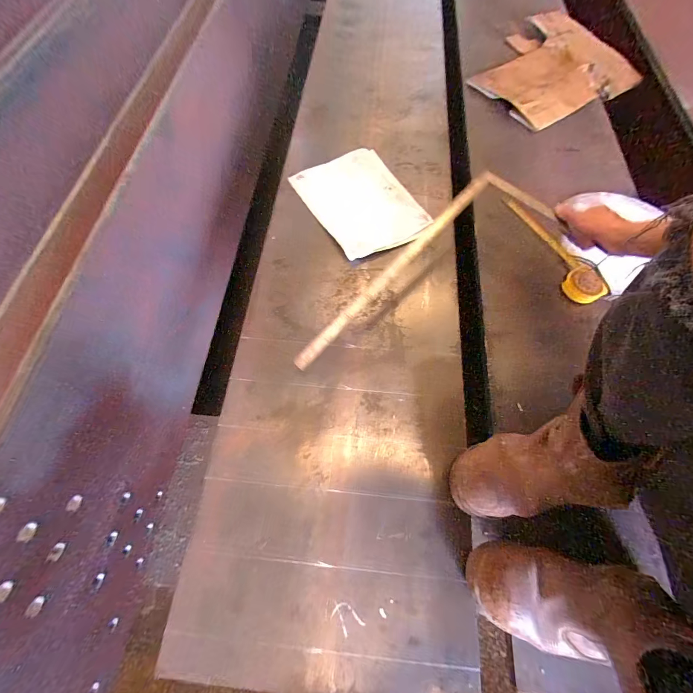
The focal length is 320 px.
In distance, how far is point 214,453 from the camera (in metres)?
0.496

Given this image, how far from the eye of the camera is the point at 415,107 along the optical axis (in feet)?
2.785

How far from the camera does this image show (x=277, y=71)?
74.9 centimetres

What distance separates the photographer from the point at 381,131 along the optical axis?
2.718 ft

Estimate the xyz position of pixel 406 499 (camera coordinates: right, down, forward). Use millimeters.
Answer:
(89, 228, 469)

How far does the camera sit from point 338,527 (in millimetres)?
458

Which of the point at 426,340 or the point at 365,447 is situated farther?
the point at 426,340

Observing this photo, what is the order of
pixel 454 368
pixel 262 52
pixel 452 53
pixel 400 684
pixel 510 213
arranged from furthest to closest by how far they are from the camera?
pixel 452 53 → pixel 262 52 → pixel 510 213 → pixel 454 368 → pixel 400 684

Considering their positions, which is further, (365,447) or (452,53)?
(452,53)

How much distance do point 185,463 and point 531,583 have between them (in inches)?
31.67

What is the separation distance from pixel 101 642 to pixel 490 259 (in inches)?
43.43

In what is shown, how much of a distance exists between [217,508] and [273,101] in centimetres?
94.3

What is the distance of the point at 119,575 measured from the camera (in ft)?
2.271

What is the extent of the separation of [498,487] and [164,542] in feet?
2.591

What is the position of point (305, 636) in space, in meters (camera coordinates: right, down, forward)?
(-0.052, 0.372, 0.405)

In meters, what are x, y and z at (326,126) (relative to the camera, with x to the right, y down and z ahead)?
(-0.053, -0.577, 0.829)

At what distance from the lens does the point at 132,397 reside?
0.828 m

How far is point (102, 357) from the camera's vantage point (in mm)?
799

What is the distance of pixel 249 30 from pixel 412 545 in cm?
112.8

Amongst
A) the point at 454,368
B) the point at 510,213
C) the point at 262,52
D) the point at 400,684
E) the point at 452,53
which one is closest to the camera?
the point at 400,684

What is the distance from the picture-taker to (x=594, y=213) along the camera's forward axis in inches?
19.71

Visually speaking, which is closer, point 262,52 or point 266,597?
point 266,597

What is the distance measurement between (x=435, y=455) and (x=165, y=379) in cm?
76.7
